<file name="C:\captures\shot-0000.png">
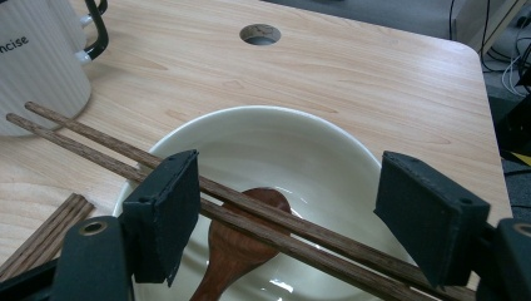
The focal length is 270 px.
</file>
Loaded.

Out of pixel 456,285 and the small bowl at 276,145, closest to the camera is pixel 456,285.
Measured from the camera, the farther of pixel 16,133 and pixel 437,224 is pixel 16,133.
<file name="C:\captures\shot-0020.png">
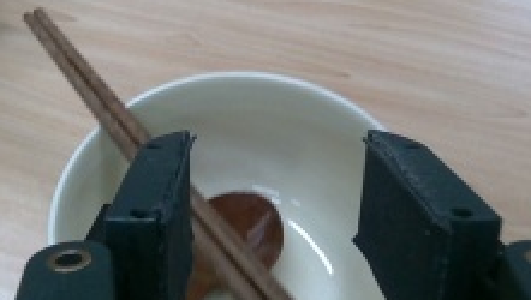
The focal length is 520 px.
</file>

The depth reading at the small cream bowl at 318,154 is 211 millimetres.
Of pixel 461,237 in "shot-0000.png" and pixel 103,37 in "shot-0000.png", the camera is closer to pixel 461,237 in "shot-0000.png".
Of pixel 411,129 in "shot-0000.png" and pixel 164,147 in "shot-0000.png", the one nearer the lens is pixel 164,147 in "shot-0000.png".
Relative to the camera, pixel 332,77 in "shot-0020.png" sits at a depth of 304 millimetres.
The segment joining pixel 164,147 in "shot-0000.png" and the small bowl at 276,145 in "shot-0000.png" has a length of 62 millimetres.
